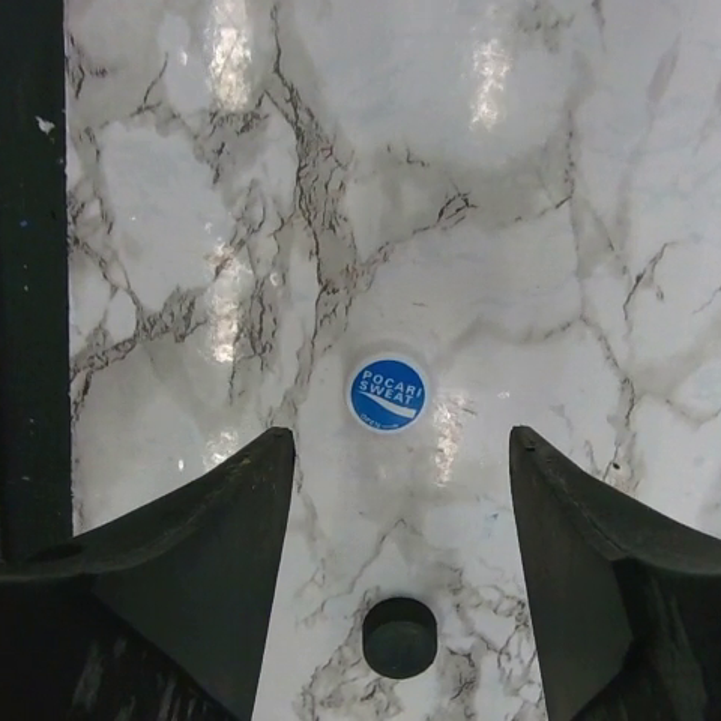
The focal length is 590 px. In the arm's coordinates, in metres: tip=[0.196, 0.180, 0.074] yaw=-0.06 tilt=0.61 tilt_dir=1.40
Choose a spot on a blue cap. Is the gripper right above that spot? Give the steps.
Blue cap: at (386, 394)
Spot straight below the gripper: (393, 387)
Gap right in the picture ≈ -0.002 m
Gap up in the picture ≈ -0.002 m
Picture right, in the arm's axes = (cos(yaw), sin(yaw)) = (cos(-0.06), sin(-0.06)) = (0.998, -0.060)
Picture up, in the arm's axes = (-sin(yaw), cos(yaw)) = (0.060, 0.998)
Move = gap right × picture right + gap up × picture up = -0.002 × (0.998, -0.060) + (-0.002) × (0.060, 0.998) = (-0.002, -0.002) m
Goal = tip + move = (0.196, 0.180) + (-0.002, -0.002) = (0.194, 0.178) m
Length of the move = √((-0.002)² + (-0.002)²) = 0.003 m
Lined up (within 0.02 m)? 0.003 < 0.02, so yes
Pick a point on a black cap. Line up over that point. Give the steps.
Black cap: at (400, 636)
Spot straight below the gripper: (393, 387)
Gap right in the picture ≈ 0.000 m
Gap up in the picture ≈ -0.102 m
Picture right, in the arm's axes = (cos(yaw), sin(yaw)) = (cos(-0.06), sin(-0.06)) = (0.998, -0.060)
Picture up, in the arm's axes = (-sin(yaw), cos(yaw)) = (0.060, 0.998)
Move = gap right × picture right + gap up × picture up = 0.000 × (0.998, -0.060) + (-0.102) × (0.060, 0.998) = (-0.006, -0.102) m
Goal = tip + move = (0.196, 0.180) + (-0.006, -0.102) = (0.190, 0.078) m
Length of the move = √((-0.006)² + (-0.102)²) = 0.102 m
Lined up before moving (within 0.02 m)? 0.102 ≥ 0.02, so no
